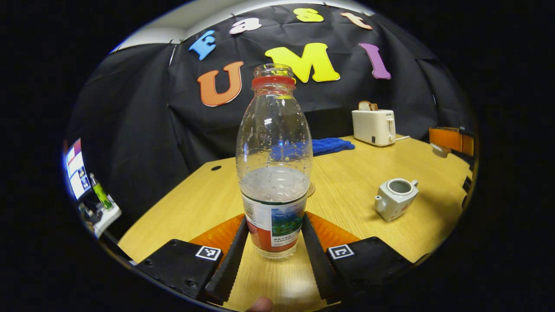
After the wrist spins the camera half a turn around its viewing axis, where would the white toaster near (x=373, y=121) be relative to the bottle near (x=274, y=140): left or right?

left

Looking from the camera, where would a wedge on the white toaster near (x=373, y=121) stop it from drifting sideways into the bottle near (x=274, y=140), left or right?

left

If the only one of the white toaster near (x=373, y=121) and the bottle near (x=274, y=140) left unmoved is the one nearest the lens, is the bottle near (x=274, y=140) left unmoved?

yes

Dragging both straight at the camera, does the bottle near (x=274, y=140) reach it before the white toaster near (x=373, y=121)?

yes

